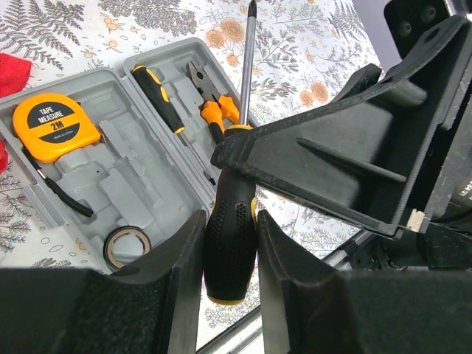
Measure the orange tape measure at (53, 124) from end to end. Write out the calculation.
Real span: about 5.8 cm
Edges: (39, 94), (67, 152)
Apparent span = sqrt((67 - 39)^2 + (152 - 94)^2) = 64 px
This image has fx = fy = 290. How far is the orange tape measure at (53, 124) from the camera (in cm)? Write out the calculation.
Depth = focal length * real span / apparent span = 290 * 5.8 / 64 = 26.3 cm
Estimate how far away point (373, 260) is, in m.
0.450
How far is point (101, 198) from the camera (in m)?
0.278
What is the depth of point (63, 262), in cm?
25.9
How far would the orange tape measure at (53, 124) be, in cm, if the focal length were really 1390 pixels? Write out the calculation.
Depth = focal length * real span / apparent span = 1390 * 5.8 / 64 = 126.0 cm
